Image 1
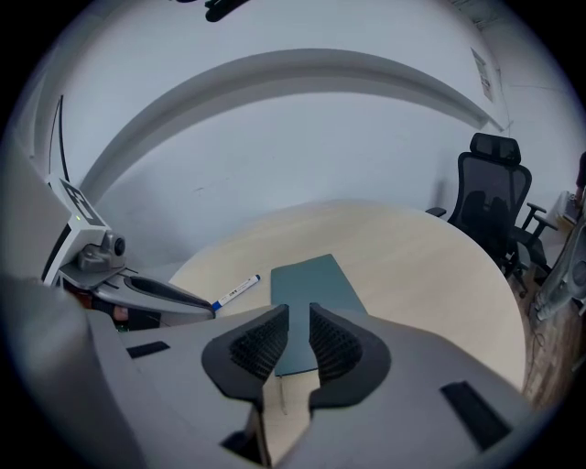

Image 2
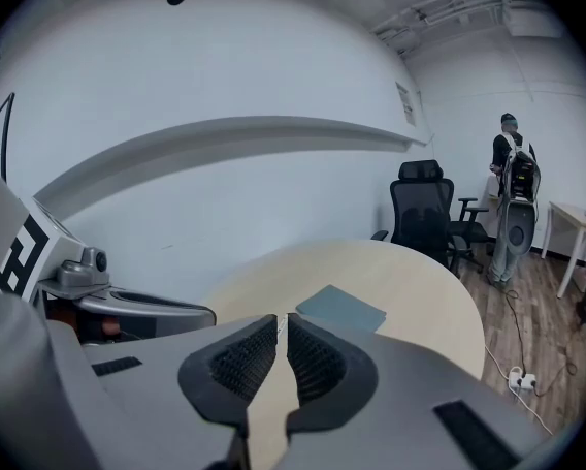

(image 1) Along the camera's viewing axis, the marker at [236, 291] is 291mm out.
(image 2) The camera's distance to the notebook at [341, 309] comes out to 446mm.
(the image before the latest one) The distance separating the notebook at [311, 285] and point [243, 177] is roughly 664mm.
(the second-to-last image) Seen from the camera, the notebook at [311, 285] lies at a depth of 284mm.
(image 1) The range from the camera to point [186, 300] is 124mm.
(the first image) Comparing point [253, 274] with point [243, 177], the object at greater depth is point [243, 177].
